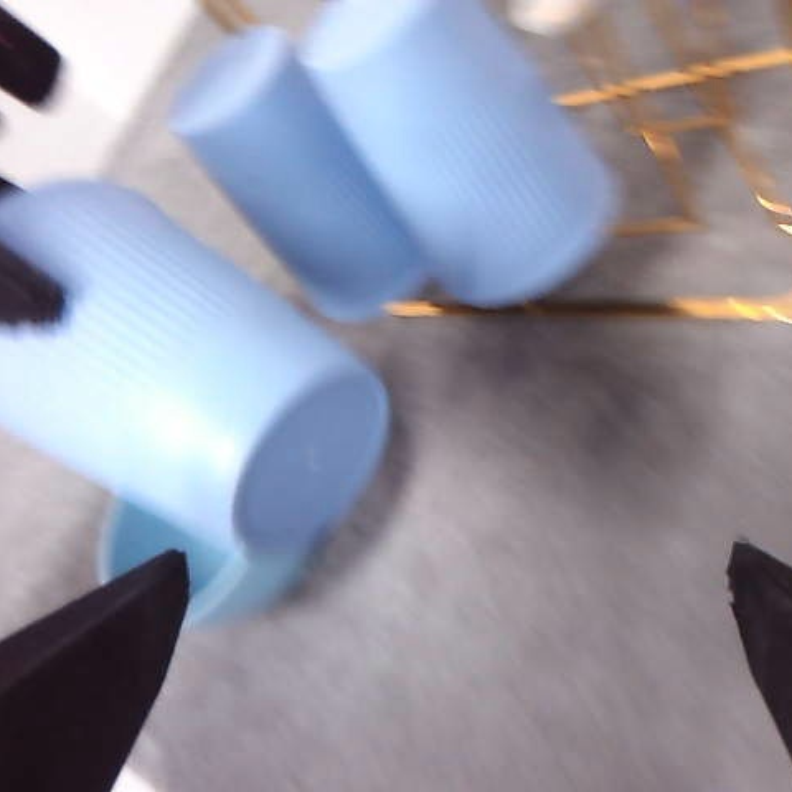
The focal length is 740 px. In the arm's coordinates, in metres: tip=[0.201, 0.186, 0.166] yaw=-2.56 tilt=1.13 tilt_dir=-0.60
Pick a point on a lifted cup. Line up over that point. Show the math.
Lifted cup: at (167, 398)
Going straight down, the gripper lands at: (773, 729)
Offset right in the picture ≈ -0.082 m
Offset up in the picture ≈ 0.062 m
Picture right, in the arm's axes = (cos(yaw), sin(yaw)) = (cos(-2.56), sin(-2.56)) = (-0.836, -0.549)
Picture up, in the arm's axes = (-sin(yaw), cos(yaw)) = (0.549, -0.836)
Move = offset right · picture right + offset up · picture up = -0.082 · (-0.836, -0.549) + 0.062 · (0.549, -0.836) = (0.103, -0.007) m
Goal = tip + move = (0.201, 0.186) + (0.103, -0.007) = (0.304, 0.179) m
Length of the move = √(0.103² + (-0.007)²) = 0.103 m
Lined up before moving (within 0.02 m)? 0.103 ≥ 0.02, so no
